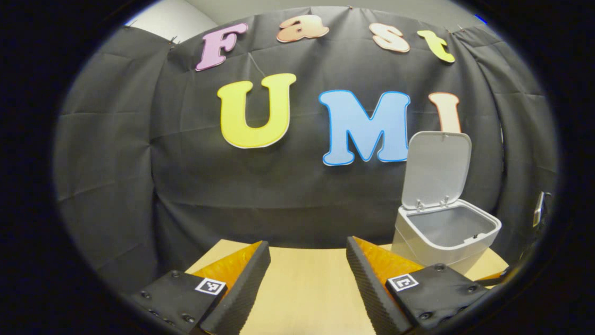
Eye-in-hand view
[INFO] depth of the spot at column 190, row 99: 73.2 centimeters
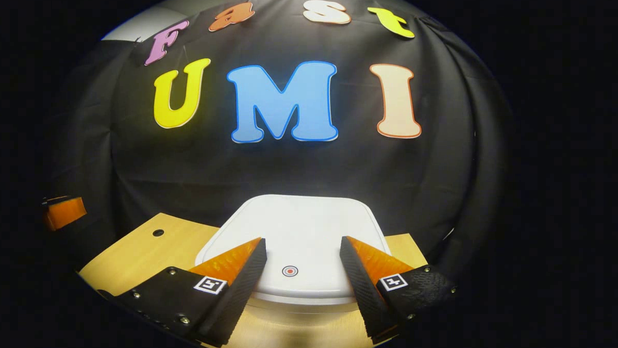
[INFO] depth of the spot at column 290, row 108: 44.0 centimeters
